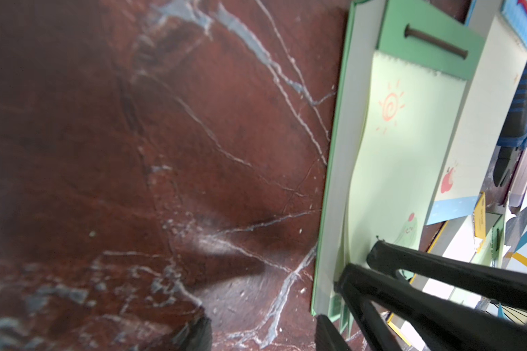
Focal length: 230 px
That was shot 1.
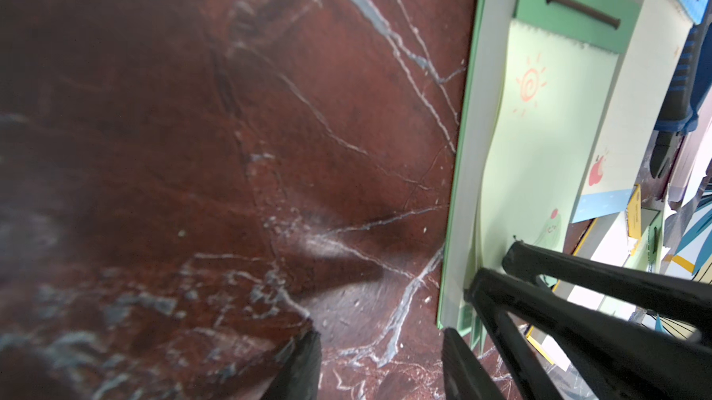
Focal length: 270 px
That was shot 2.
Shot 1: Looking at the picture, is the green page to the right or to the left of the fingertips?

Right.

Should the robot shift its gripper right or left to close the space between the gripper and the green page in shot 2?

Right.

